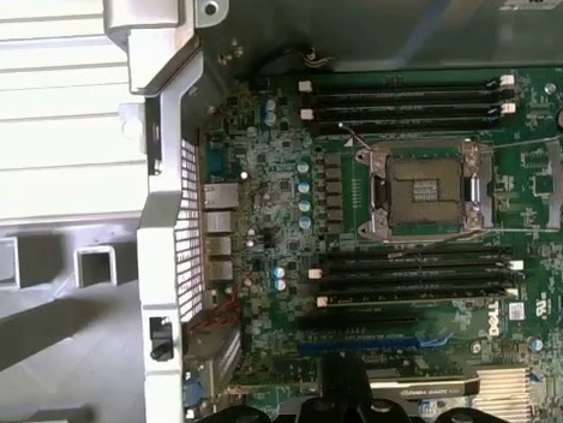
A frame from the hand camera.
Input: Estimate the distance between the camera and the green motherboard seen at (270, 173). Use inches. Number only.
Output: 14.2
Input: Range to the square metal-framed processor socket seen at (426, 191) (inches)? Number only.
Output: 13.8
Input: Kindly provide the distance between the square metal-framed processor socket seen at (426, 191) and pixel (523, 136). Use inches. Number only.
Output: 3.4
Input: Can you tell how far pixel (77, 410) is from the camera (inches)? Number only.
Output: 14.6
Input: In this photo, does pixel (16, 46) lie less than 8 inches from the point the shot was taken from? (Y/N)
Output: N
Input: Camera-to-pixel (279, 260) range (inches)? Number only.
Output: 14.1
